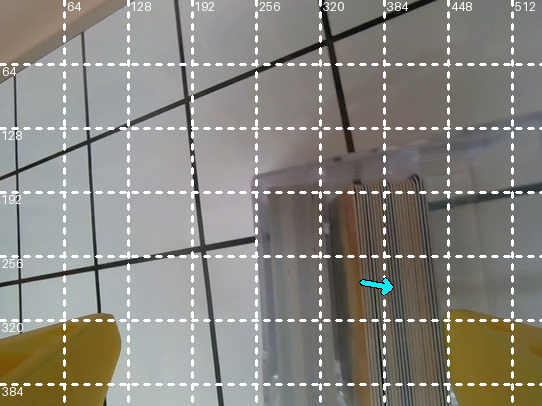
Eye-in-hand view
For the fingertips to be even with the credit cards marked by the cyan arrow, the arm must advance 15 mm.
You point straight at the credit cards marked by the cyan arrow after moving 36 mm right and 2 mm up.
